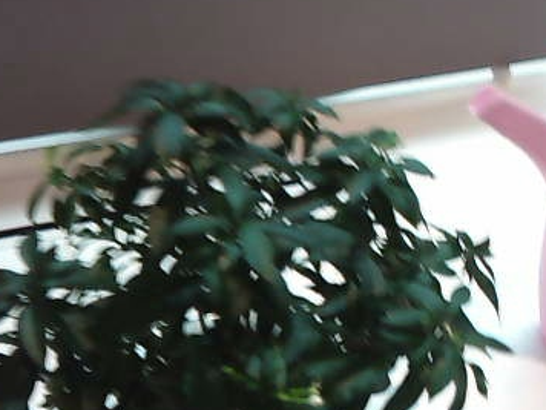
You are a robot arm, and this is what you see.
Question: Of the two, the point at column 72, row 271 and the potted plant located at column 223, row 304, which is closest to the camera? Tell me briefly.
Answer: The potted plant located at column 223, row 304, I think.

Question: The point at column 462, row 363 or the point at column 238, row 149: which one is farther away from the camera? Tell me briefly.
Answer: I think the point at column 238, row 149.

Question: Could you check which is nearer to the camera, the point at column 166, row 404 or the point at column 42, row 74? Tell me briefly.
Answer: The point at column 166, row 404 is in front.

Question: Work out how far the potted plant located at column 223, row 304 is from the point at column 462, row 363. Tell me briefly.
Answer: About 8.9 centimetres apart.

